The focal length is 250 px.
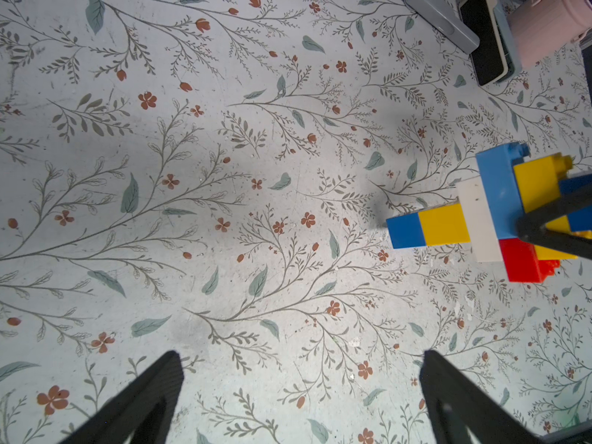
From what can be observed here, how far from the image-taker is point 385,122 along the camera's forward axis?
0.337 metres

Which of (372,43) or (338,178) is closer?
(338,178)

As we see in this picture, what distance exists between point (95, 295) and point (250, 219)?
14.5cm

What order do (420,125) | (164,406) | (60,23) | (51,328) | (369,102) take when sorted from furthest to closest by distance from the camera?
(420,125) > (369,102) > (60,23) > (51,328) > (164,406)

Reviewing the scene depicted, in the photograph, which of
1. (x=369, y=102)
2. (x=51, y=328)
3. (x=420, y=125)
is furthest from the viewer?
(x=420, y=125)

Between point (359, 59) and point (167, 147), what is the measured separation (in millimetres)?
273

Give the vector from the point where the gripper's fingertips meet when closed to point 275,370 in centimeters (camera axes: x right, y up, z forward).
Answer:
(-2.1, -8.8, 15.2)

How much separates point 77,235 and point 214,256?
0.113m

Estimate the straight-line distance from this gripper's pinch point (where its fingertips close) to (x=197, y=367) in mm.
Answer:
175

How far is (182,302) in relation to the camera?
23.0 centimetres

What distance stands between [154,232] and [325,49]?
29.2 cm

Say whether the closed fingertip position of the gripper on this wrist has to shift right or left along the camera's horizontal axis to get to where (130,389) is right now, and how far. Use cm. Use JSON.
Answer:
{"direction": "left", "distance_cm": 5.0}

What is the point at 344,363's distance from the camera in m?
0.270

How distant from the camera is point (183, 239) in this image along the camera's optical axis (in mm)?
238

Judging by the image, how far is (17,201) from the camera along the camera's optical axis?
0.669ft

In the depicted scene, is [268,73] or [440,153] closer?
[268,73]

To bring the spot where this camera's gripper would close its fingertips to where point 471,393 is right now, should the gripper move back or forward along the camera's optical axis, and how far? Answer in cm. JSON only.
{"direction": "back", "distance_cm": 2.5}

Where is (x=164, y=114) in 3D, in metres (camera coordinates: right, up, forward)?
(-0.132, 0.101, 0.249)

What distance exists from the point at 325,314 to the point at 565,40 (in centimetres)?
53.0

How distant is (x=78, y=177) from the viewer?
0.219m

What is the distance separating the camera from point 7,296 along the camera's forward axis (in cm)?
19.4

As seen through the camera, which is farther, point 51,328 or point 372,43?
point 372,43

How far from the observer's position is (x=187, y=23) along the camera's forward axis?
270 mm

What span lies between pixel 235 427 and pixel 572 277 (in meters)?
0.563

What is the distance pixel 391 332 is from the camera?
11.55 inches

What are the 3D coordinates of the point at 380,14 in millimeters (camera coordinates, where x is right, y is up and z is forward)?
(124, 285, 363)

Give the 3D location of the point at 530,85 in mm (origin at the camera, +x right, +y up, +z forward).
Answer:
(441, 241, 460)
